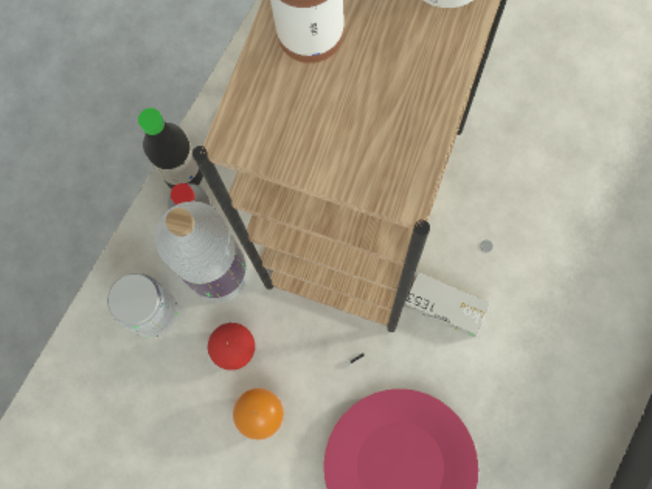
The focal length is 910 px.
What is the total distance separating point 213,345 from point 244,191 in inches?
16.78

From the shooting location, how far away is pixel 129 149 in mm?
2159

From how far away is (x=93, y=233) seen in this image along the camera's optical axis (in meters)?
2.116

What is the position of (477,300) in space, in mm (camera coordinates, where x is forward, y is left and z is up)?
(1272, -212, -78)

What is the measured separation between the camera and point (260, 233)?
3.321 feet

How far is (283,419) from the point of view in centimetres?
127.4

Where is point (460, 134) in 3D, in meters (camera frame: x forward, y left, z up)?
(1.356, -0.201, 0.165)

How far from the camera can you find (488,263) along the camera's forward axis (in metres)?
1.313

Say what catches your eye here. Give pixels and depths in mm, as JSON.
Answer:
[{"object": "bottle", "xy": [168, 149], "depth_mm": 1193}, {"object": "plate", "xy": [401, 468], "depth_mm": 1251}, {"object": "jar", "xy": [142, 305], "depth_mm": 1193}]

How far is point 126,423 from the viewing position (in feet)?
4.197

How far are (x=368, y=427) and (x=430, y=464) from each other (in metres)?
0.098

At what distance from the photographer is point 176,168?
1.241m

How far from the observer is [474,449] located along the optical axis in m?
1.236

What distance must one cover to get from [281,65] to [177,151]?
1.629 ft
